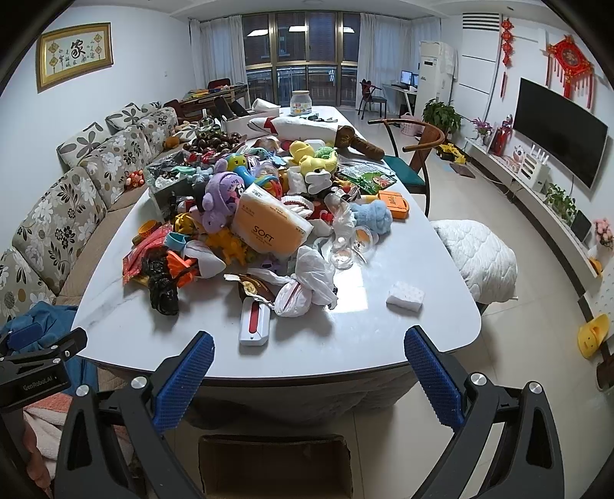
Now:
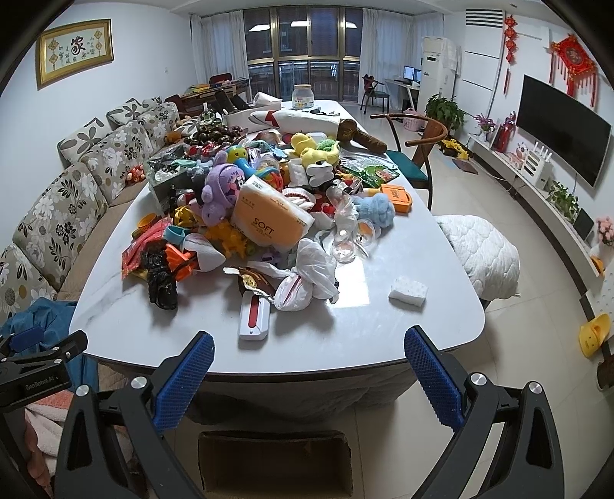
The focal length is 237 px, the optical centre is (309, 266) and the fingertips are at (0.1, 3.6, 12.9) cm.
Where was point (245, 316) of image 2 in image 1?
[245, 321]
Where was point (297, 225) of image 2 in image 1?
[296, 233]
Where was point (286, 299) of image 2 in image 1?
[286, 305]
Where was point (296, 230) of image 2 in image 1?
[295, 238]
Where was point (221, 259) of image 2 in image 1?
[222, 266]
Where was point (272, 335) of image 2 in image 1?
[272, 340]
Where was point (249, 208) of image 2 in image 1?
[249, 216]
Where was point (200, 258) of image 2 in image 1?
[201, 264]
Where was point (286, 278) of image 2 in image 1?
[285, 285]
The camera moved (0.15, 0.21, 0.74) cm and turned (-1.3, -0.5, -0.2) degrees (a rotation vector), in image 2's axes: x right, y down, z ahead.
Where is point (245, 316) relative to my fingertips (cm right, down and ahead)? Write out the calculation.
In image 1: (245, 321)
Lens distortion: small
Without the rotation = (245, 321) rotated by (1.3, 0.5, 0.2) degrees = (247, 315)
Parallax in x = 247 − 245 = 2 px, too small to triangulate
Estimated depth ≈ 31.0 cm
Right of the camera ≈ -8.8 cm
Down from the camera ≈ 6.8 cm
From the fingertips = (right, down, depth) − fingertips = (-8.8, 6.8, 31.0) − (0.1, 3.6, 12.9) = (-8.9, 3.2, 18.1) cm
If I closed now, would that point be between the fingertips? no
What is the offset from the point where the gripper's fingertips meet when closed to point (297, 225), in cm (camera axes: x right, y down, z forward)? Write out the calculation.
In image 1: (296, 233)
Lens distortion: small
Without the rotation = (296, 233) rotated by (1.3, 0.5, 0.2) degrees = (298, 227)
Parallax in y = 227 − 225 = 2 px, too small to triangulate
Estimated depth ≈ 33.3 cm
Right of the camera = (x − centre x) × depth / focal length = (297 − 309) × 33.3 / 237 = -1.7 cm
Down from the camera = (y − centre y) × depth / focal length = (225 − 266) × 33.3 / 237 = -5.8 cm
From the fingertips = (right, down, depth) − fingertips = (-1.7, -5.8, 33.3) − (0.1, 3.6, 12.9) = (-1.8, -9.4, 20.4) cm
If I closed now, would that point be between the fingertips? no
